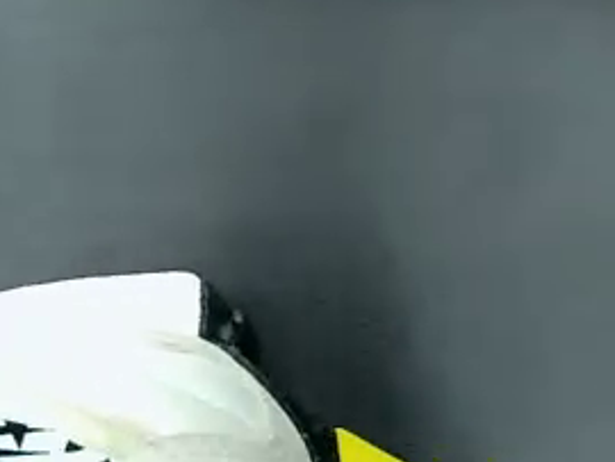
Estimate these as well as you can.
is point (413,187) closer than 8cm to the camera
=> No
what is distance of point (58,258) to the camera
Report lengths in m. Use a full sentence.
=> Relative to the camera, point (58,258) sits at a depth of 0.151m.
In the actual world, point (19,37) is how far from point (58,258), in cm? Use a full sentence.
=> The vector from point (19,37) to point (58,258) has a length of 9.3cm.
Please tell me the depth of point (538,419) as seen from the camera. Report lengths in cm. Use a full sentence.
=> The depth of point (538,419) is 15.3cm.
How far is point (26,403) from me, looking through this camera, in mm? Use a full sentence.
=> Seen from the camera, point (26,403) lies at a depth of 69mm.
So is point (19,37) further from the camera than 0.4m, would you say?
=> No
